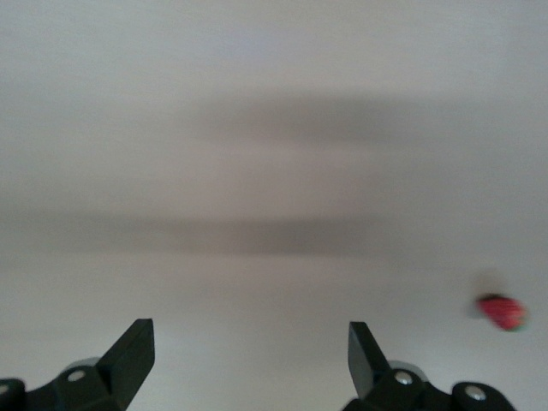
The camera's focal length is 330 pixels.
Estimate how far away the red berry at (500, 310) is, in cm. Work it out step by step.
Actual span ~ 3.0 cm
Endpoints: (490, 322), (511, 298)
Apparent span = sqrt((511 - 490)**2 + (322 - 298)**2) = 32 px
Depth = focal length * actual span / apparent span = 330 * 3.0 / 32 = 30.9 cm
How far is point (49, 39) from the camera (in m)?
0.210
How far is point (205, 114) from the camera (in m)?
0.235
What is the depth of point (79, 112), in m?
0.228
